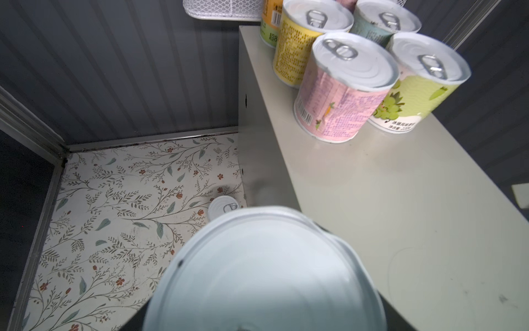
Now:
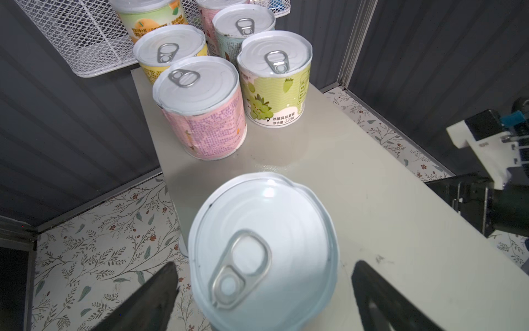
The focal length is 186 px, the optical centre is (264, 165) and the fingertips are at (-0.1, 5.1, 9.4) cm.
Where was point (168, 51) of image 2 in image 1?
[318, 18]
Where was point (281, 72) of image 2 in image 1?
[439, 78]
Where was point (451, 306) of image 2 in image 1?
out of view
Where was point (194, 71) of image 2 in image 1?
[350, 47]
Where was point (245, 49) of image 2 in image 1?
[395, 43]
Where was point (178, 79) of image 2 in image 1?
[335, 49]
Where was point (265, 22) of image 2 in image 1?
[409, 24]
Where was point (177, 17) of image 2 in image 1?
out of view
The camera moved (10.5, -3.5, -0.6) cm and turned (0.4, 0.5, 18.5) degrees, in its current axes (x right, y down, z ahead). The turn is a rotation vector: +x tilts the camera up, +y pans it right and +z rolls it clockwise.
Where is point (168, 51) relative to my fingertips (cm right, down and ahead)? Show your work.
In image 1: (318, 18)
Lens distortion: small
Corrected for the turn = (318, 18) rotated by (-0.4, -0.5, -18.5) degrees = (267, 11)
Parallax in x = 267 − 168 = 99 px
Pixels from centre = 267 − 264 = 3 px
Depth = (focal length × move right − pixels from centre × move ahead) / parallax = (186 × 10.5 − 3 × (-0.6)) / 99 = (1953 − (-1.8)) / 99 = 1954.8 / 99 = 19.7 cm
Right of the camera ≈ -10.2 cm
Down from the camera ≈ -11.4 cm
From the fingertips = (right, down, depth) − fingertips = (-10.2, -11.4, 19.7) − (-0.1, 5.1, 9.4) = (-10.1, -16.5, 10.3) cm
Between the fingers? no
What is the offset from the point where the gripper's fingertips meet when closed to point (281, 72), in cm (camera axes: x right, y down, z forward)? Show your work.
In image 1: (439, 78)
Lens distortion: small
Corrected for the turn = (439, 78) rotated by (-0.4, -0.5, -18.5) degrees = (399, 30)
Parallax in x = 399 − 281 = 118 px
Pixels from centre = 399 − 264 = 135 px
Depth = (focal length × move right − pixels from centre × move ahead) / parallax = (186 × 10.5 − 135 × (-0.6)) / 118 = (1953 − (-81)) / 118 = 2034 / 118 = 17.2 cm
Right of the camera ≈ 1.5 cm
Down from the camera ≈ -8.1 cm
From the fingertips = (right, down, depth) − fingertips = (1.5, -8.1, 17.2) − (-0.1, 5.1, 9.4) = (1.6, -13.2, 7.8) cm
Between the fingers? no
